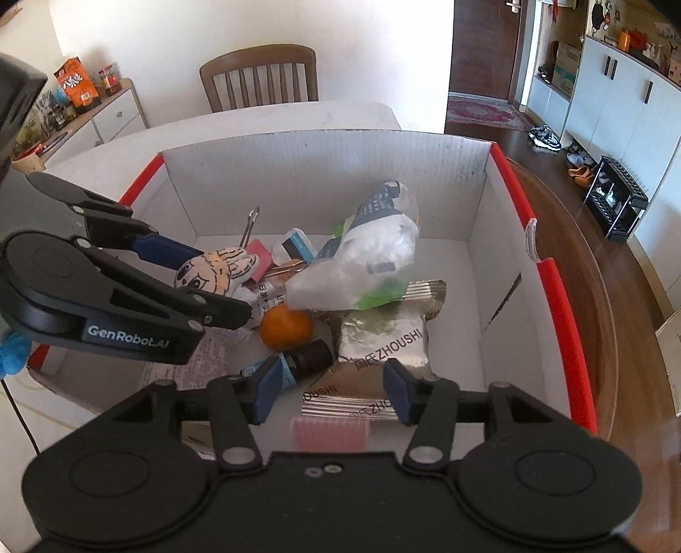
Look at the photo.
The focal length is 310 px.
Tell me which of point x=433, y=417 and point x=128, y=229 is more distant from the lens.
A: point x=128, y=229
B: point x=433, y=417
A

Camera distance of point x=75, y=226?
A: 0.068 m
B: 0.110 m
B

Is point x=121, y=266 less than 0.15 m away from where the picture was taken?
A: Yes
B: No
A

